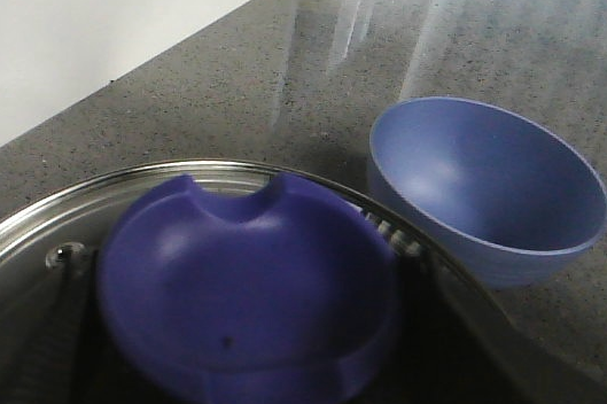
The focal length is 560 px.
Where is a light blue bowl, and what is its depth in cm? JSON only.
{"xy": [480, 176], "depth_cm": 43.0}
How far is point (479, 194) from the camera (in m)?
0.422
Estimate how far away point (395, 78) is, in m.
0.572
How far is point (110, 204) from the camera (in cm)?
18.9
